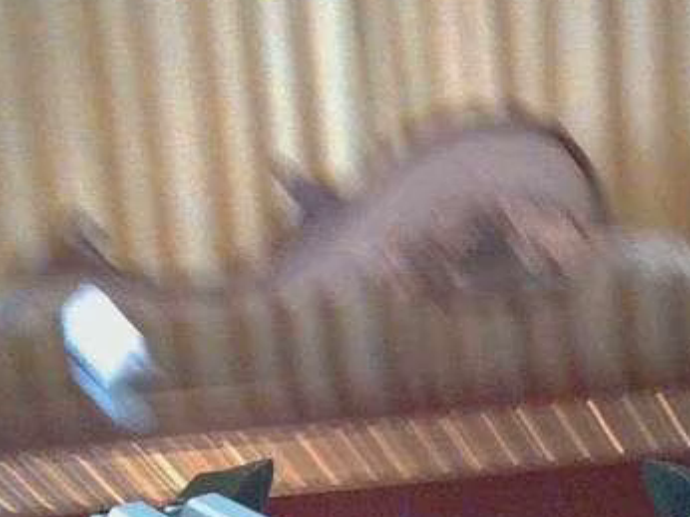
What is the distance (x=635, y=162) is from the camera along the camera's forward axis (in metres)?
2.346

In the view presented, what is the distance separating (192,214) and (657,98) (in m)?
1.452

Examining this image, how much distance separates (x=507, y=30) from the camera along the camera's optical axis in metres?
2.314

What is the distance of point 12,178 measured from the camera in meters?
2.422

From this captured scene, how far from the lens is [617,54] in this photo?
231.2cm

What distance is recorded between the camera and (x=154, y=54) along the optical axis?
237.5cm

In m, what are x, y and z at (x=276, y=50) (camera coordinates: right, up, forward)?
(-0.195, 0.606, 2.345)

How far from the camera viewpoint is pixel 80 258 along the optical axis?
1.953 m

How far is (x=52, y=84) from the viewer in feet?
7.850

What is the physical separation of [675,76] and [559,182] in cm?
79.7

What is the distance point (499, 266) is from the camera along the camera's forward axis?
1.638 metres

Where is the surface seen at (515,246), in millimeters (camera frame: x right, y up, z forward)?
(362, 25, 1632)

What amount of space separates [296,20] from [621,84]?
99.0cm

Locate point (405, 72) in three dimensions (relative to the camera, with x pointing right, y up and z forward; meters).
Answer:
(0.185, 0.550, 2.342)

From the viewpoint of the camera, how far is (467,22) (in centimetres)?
232.0

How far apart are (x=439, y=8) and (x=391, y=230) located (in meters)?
0.840

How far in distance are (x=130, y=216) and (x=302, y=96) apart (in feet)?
2.068
